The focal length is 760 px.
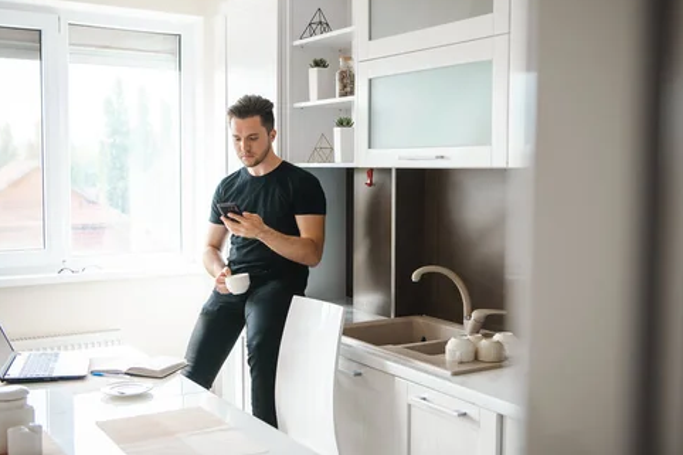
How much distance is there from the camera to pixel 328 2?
3.46 metres

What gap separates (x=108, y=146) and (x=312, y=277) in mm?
1410

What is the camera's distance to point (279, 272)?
2.94 m

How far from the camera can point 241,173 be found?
307cm

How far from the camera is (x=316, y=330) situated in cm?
256

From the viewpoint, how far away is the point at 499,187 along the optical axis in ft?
9.39

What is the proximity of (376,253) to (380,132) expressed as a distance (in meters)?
0.56

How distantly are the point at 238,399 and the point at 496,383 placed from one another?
180 cm

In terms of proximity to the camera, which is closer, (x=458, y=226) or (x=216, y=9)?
(x=458, y=226)

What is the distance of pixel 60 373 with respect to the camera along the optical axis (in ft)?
7.73

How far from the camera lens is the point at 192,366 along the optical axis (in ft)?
9.86

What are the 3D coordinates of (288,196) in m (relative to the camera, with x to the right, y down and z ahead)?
(-0.20, -0.12, 2.89)

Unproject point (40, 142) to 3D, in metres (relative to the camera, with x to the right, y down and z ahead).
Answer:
(-1.53, -0.43, 3.88)

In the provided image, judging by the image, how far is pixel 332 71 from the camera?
3.37 m

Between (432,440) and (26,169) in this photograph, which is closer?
(432,440)

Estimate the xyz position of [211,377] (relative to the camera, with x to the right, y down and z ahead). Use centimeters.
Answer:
(-51, 59, 304)

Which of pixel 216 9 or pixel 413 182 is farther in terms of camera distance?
pixel 216 9

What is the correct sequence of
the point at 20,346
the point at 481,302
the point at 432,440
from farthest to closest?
the point at 20,346 > the point at 481,302 > the point at 432,440

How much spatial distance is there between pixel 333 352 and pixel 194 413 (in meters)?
0.60

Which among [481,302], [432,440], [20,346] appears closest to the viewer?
[432,440]

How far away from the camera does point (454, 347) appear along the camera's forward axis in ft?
7.75

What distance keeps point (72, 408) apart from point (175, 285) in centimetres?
207

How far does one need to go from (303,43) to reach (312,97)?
0.24 meters
